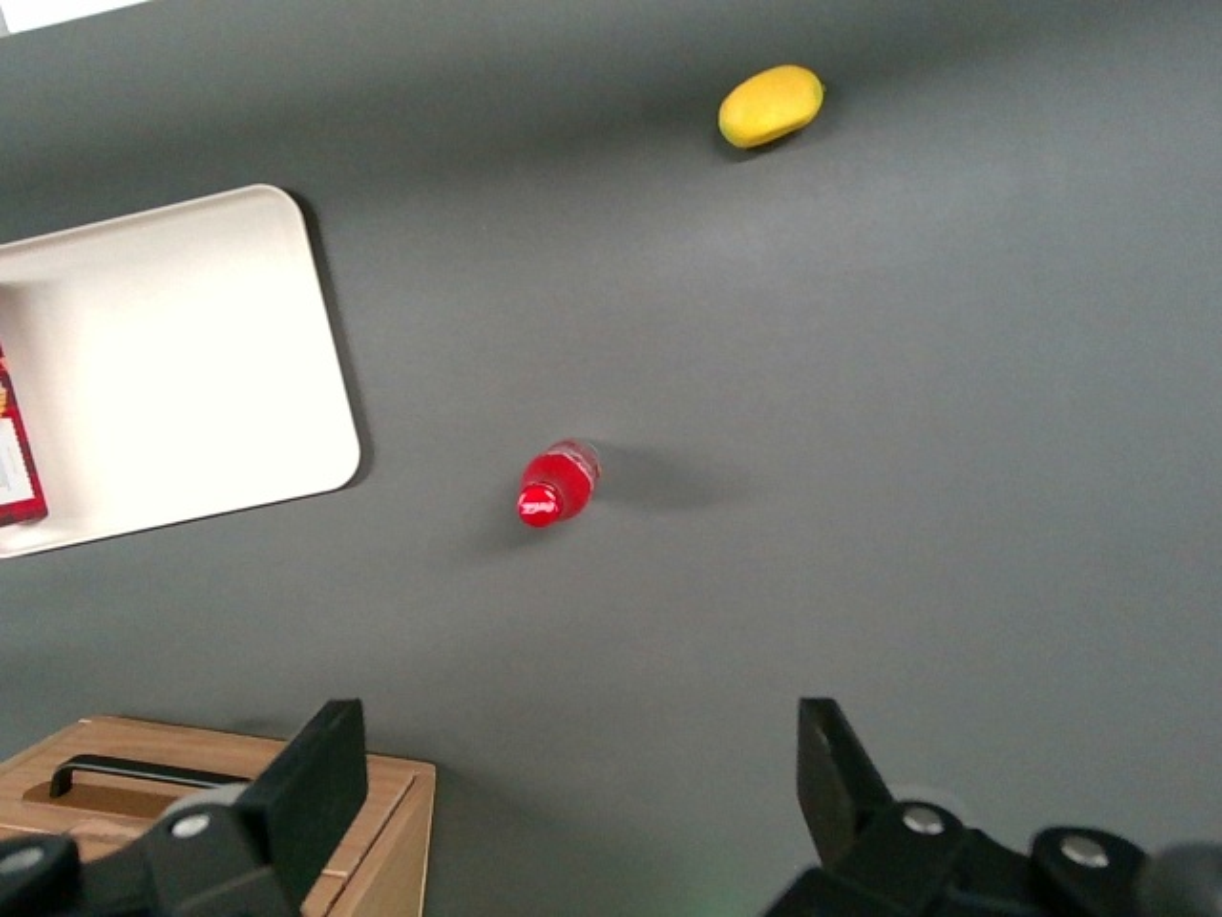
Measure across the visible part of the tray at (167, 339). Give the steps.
Physical span: about 29.2 cm
Opposite edges: (19, 395), (329, 330)
Apparent span = sqrt((329 - 19)^2 + (395 - 330)^2) = 317 px
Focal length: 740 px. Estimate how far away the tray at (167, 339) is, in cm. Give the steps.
Depth = focal length * physical span / apparent span = 740 * 29.2 / 317 = 68.2 cm
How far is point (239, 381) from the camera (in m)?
0.65
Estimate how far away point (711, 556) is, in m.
0.65
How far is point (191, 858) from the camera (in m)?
0.09
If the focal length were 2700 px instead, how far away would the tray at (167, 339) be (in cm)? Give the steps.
Depth = focal length * physical span / apparent span = 2700 * 29.2 / 317 = 248.7 cm
